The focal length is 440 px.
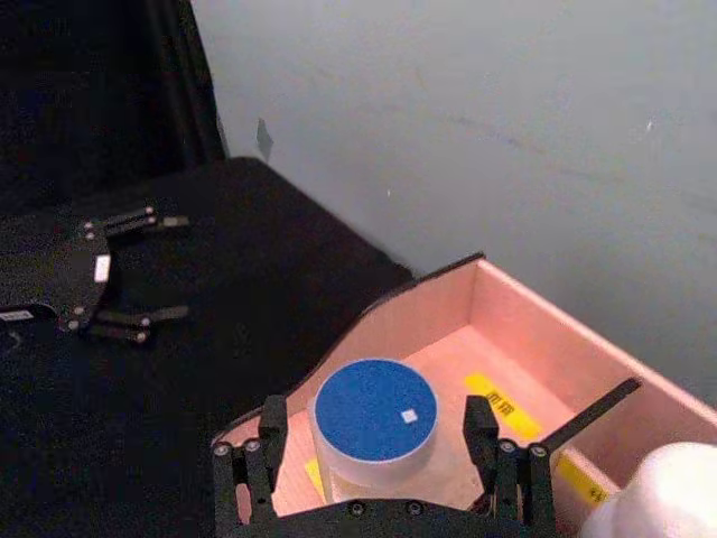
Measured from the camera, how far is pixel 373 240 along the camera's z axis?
1.808 feet

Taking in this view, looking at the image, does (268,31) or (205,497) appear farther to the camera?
(268,31)

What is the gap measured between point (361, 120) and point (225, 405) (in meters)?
0.313

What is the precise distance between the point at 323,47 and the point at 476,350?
370 mm

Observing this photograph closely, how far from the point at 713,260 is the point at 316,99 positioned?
0.433 m

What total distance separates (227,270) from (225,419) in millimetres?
208

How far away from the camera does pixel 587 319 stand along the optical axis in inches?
12.67

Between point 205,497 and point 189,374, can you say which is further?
point 189,374

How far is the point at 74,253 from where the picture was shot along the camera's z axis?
29.9 centimetres

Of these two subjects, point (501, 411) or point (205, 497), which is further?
point (205, 497)

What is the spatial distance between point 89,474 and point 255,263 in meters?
0.270

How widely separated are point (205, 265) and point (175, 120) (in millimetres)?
441

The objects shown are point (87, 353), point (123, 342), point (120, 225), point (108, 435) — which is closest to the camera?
point (123, 342)

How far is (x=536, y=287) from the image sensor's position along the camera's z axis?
352mm

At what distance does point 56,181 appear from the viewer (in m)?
0.759

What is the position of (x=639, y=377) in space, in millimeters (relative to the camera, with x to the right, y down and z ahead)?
(129, 49, 198)

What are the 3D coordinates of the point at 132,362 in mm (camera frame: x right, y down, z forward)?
(-207, 87, 407)

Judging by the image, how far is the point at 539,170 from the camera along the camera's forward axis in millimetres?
308

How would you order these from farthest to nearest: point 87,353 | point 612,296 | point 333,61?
point 333,61
point 87,353
point 612,296

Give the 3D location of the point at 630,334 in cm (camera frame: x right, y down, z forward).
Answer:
(18.6, 4.4, 29.7)

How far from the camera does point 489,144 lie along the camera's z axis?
337 mm

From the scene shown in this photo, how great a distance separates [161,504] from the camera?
300 mm

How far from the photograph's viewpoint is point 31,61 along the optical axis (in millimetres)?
678
